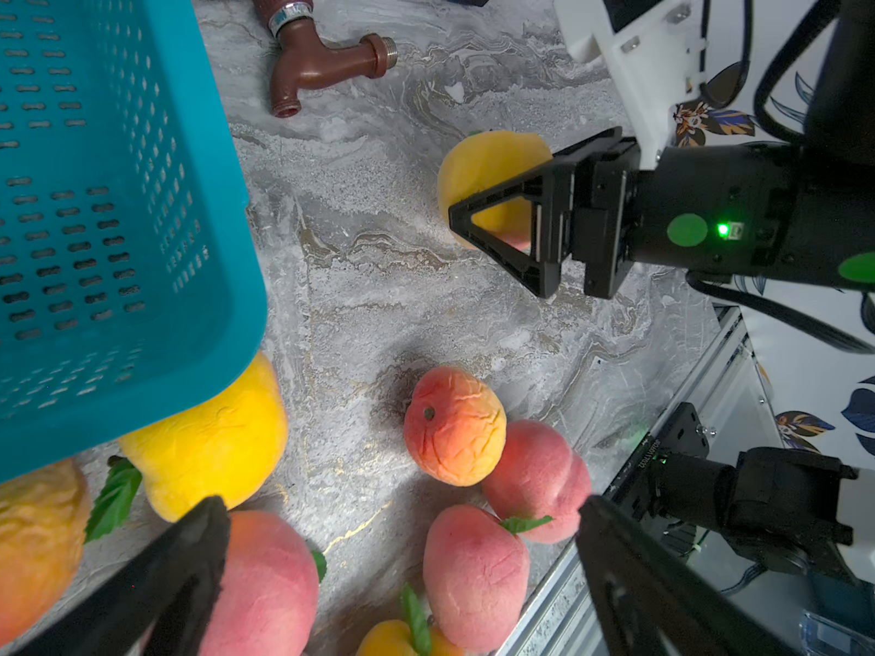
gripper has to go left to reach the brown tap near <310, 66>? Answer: Yes.
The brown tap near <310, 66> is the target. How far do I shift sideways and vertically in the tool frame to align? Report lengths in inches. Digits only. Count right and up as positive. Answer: -2.5, 4.5
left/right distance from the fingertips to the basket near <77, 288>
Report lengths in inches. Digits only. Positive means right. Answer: -6.8
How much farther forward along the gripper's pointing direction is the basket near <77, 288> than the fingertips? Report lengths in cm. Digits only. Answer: 11.4
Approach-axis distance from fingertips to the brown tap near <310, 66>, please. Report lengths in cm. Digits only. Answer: 22.5
